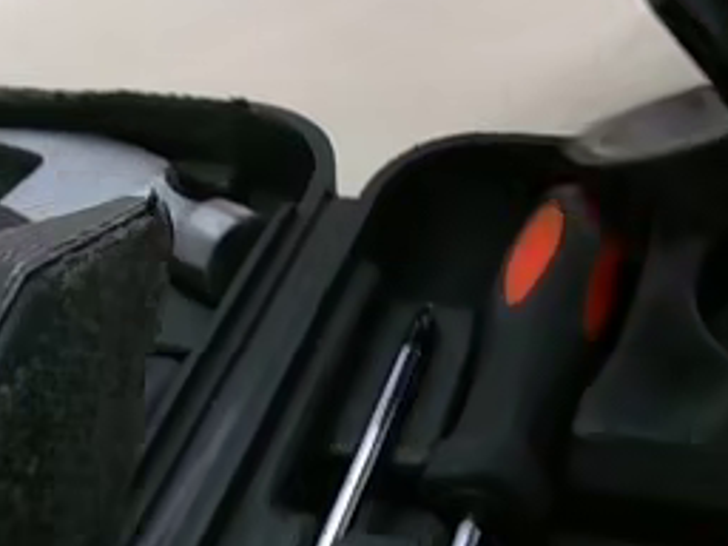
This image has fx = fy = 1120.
* **the screwdriver handle located at 550,305 span across (millimetres):** 21
* **the screwdriver handle located at 550,305 distance to camera (millimetres):** 229
